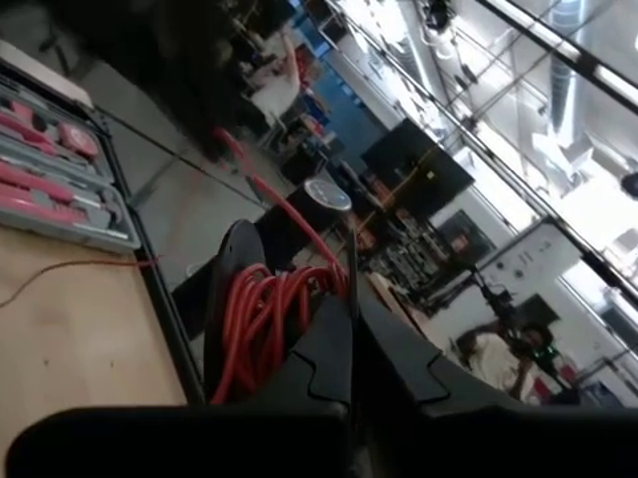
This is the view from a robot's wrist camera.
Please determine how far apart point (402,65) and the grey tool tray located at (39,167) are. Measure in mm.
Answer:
about 4881 mm
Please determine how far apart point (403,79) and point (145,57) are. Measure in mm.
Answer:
about 5104 mm
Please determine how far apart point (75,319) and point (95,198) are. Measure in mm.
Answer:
about 204 mm
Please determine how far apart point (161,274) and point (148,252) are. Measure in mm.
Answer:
about 37 mm
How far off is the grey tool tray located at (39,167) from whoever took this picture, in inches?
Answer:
about 20.7 in
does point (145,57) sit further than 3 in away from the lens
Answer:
yes
